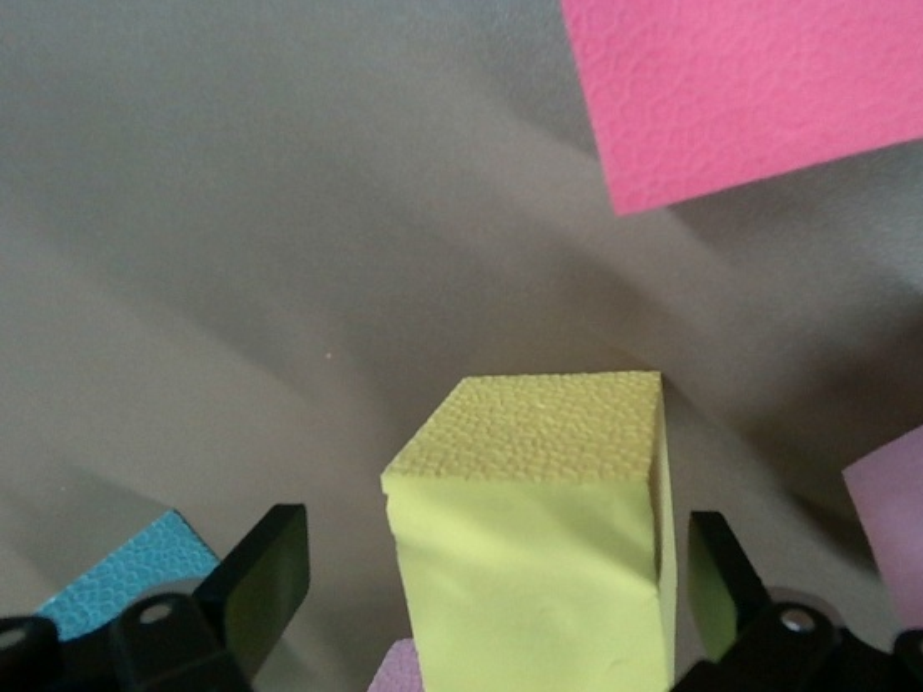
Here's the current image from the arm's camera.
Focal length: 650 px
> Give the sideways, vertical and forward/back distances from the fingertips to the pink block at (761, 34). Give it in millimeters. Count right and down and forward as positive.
[46, -110, -52]
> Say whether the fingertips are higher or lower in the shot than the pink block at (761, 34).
lower
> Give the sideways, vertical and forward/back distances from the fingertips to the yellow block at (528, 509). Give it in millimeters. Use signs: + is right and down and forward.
[8, -20, -26]
